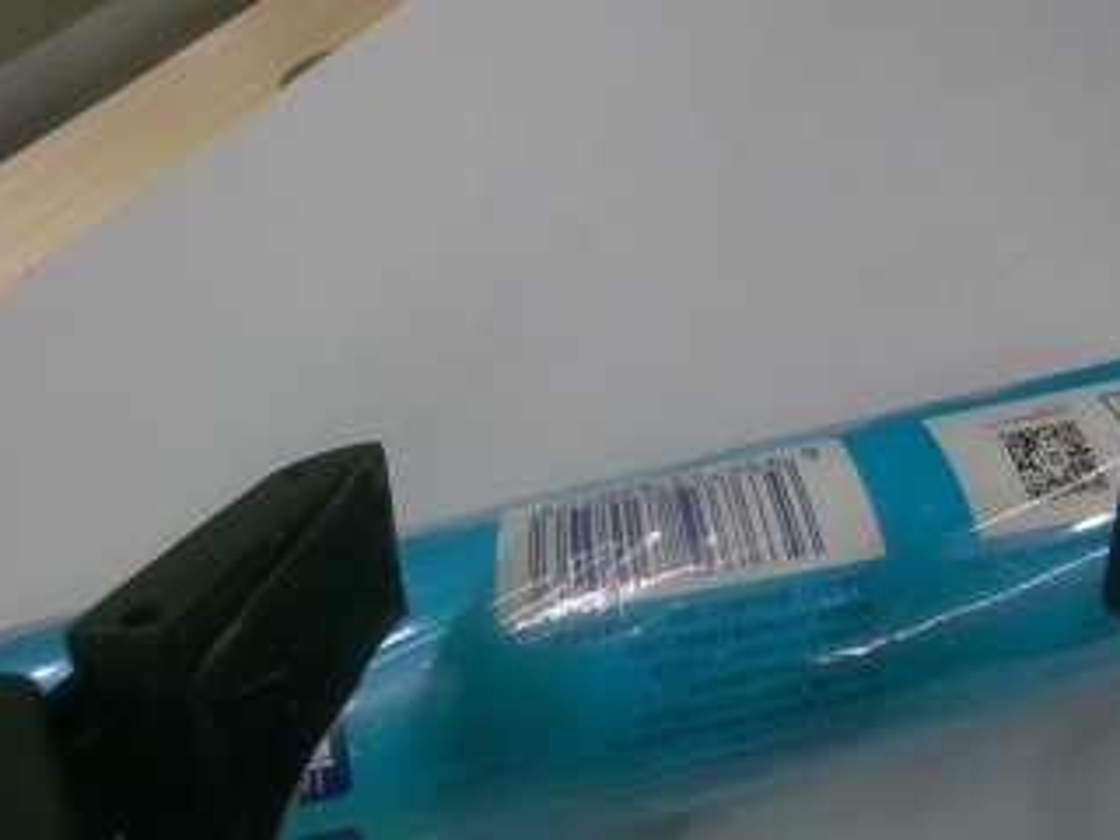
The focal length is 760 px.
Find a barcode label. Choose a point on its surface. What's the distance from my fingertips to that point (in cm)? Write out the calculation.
Where the fingertips would meet: pixel (740, 470), depth ≈ 11.4 cm
Barcode label: pixel (761, 516), depth ≈ 12.4 cm
Ahead = object depth - fingertip depth = 12.4 - 11.4 = 1.0 cm
Right of the fingertips ≈ 0.4 cm
Down from the fingertips ≈ 0.8 cm
Total distance = √(ahead² + right² + down²) = √(1.0² + 0.4² + 0.8²) = 1.3 cm
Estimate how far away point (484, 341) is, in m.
0.22
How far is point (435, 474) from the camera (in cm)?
19.6
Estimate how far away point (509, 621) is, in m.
0.12
